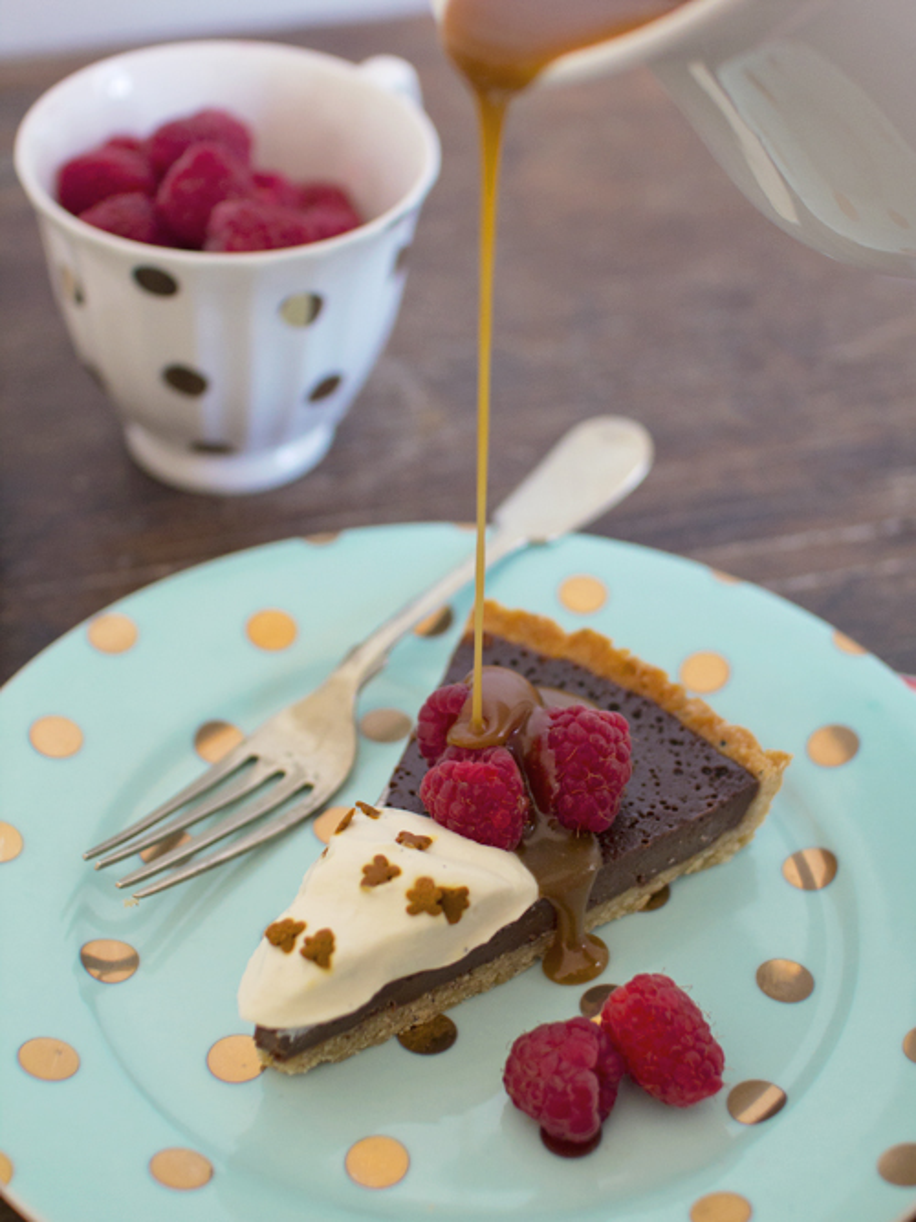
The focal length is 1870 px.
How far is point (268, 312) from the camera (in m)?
0.380
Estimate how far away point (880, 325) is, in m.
0.473
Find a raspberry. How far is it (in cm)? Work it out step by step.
Location: (664, 1039)
Opposite edges: (623, 984), (706, 1098)
Apparent size = √((706 − 623)² + (1098 − 984)²) = 141 px
Physical size ≈ 2.3 cm
Depth = focal length × physical size / apparent size = 1870 × 2.3 / 141 = 30.5 cm
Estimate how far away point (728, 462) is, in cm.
43.6
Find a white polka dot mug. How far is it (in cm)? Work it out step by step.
Location: (235, 312)
Opposite edges: (202, 491), (268, 44)
Apparent size = √((268 − 202)² + (491 − 44)²) = 452 px
Physical size ≈ 9.6 cm
Depth = focal length × physical size / apparent size = 1870 × 9.6 / 452 = 39.7 cm
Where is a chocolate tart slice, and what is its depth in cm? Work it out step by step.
Location: (625, 863)
Opposite edges: (288, 1072), (702, 702)
Apparent size = √((702 − 288)² + (1072 − 702)²) = 555 px
Physical size ≈ 10.5 cm
Depth = focal length × physical size / apparent size = 1870 × 10.5 / 555 = 35.4 cm
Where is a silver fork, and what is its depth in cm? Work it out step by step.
Location: (332, 708)
Opposite edges: (134, 894), (640, 427)
Apparent size = √((640 − 134)² + (894 − 427)²) = 689 px
Physical size ≈ 13.6 cm
Depth = focal length × physical size / apparent size = 1870 × 13.6 / 689 = 36.9 cm
